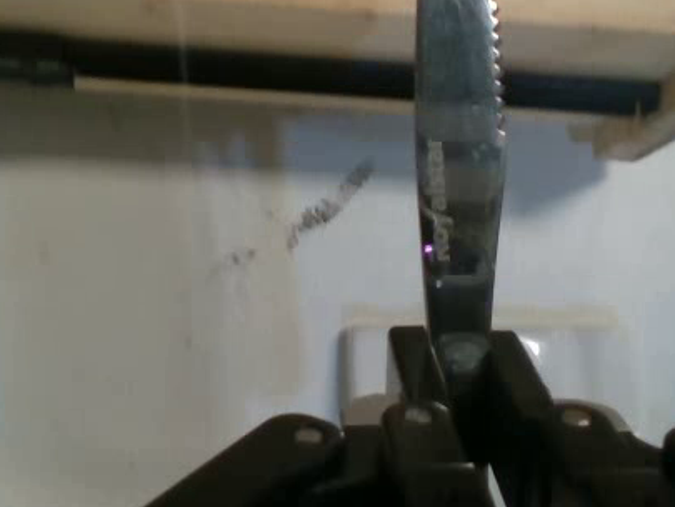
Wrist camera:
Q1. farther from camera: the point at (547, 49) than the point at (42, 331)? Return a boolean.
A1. false

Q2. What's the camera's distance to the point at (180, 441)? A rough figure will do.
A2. about 37 centimetres

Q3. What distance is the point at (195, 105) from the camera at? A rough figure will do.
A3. about 39 centimetres

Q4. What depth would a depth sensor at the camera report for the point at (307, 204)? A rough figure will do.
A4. about 38 centimetres

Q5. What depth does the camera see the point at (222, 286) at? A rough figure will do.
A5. about 38 centimetres

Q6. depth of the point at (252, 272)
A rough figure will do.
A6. about 38 centimetres

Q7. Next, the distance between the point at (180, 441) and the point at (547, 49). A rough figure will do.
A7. about 19 centimetres

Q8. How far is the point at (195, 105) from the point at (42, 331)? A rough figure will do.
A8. about 10 centimetres

